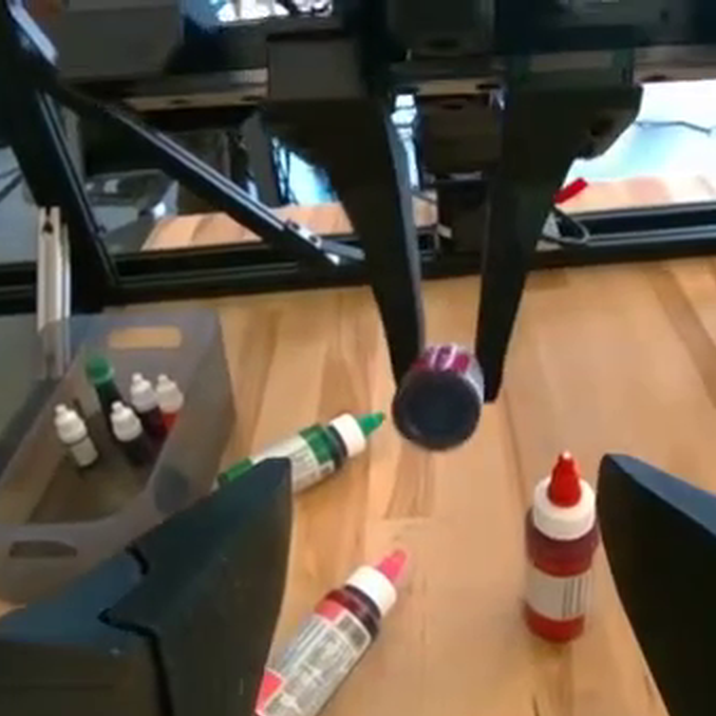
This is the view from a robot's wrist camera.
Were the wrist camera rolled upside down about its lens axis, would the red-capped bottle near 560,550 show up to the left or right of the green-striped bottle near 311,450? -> Left
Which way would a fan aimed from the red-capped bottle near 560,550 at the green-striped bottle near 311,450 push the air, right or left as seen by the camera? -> Left
